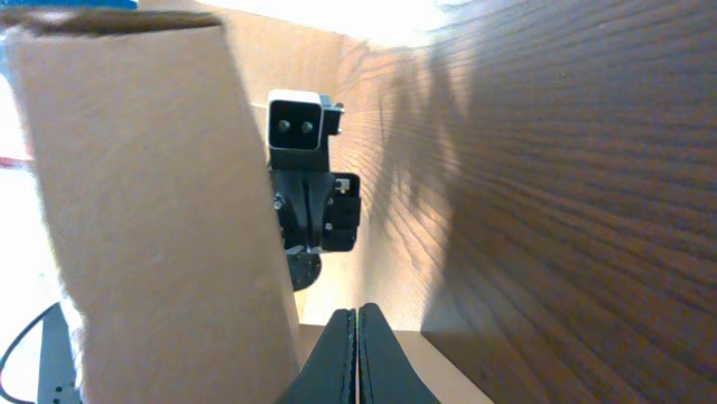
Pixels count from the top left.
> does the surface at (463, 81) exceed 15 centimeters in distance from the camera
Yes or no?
Yes.
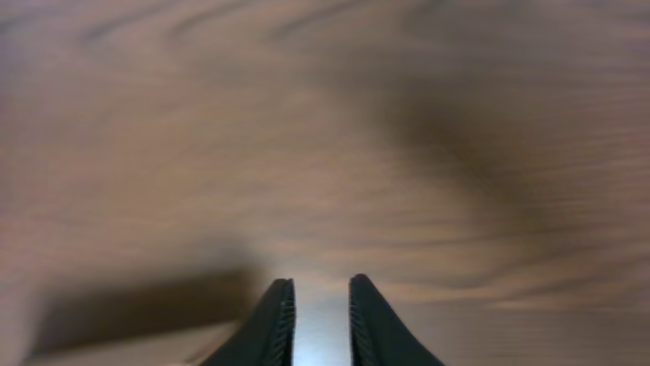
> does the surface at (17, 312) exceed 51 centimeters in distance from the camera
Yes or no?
No.
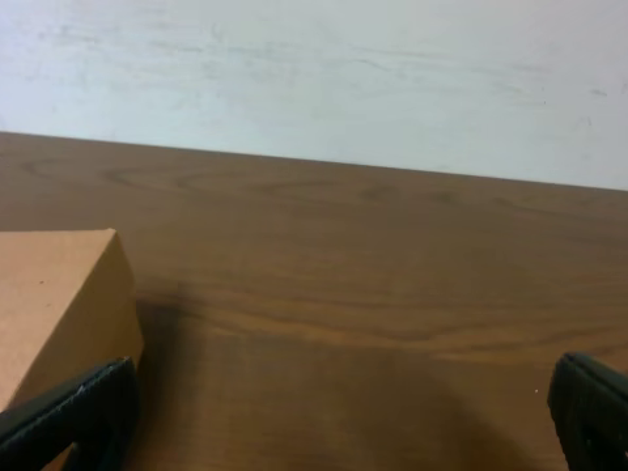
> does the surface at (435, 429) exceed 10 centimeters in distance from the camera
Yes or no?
Yes.
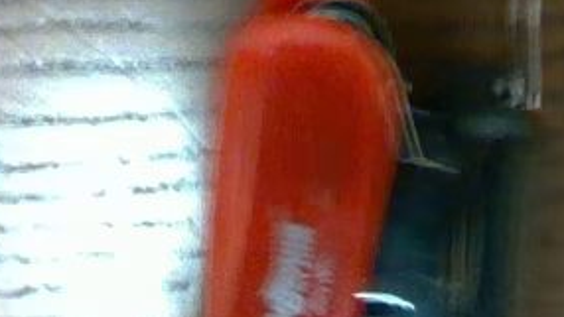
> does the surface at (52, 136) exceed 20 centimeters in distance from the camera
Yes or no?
No.
